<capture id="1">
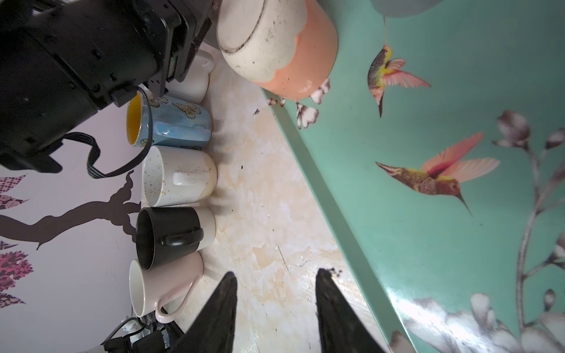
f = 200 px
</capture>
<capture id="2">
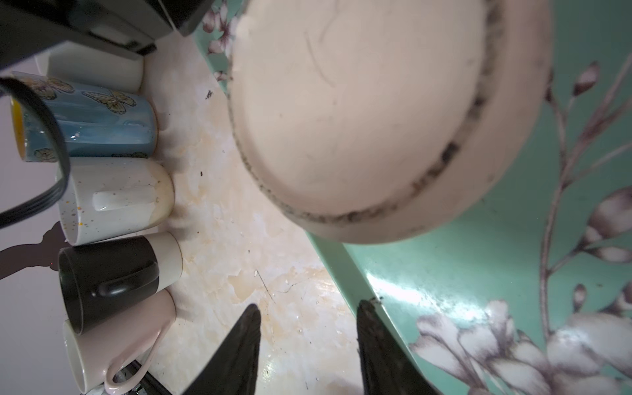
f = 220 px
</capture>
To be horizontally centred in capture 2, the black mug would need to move right.
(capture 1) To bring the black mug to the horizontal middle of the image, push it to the right.
